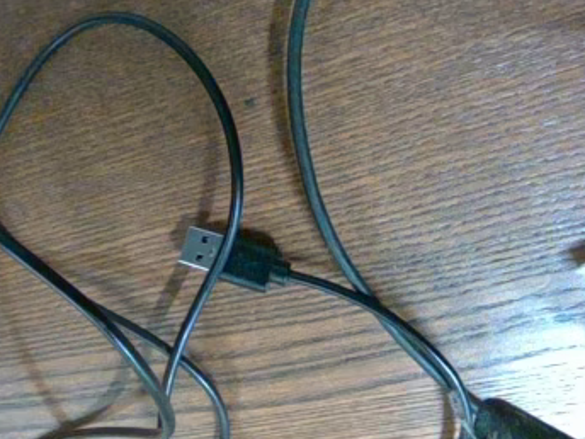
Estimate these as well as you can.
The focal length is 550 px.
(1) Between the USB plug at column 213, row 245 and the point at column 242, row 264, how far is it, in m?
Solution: 0.011 meters
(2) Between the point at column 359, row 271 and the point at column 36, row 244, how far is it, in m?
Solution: 0.112 meters
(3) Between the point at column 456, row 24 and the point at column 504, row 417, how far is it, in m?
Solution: 0.110 meters
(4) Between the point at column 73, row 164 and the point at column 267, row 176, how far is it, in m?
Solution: 0.066 meters
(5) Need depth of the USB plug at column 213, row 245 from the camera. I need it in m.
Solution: 0.174 meters
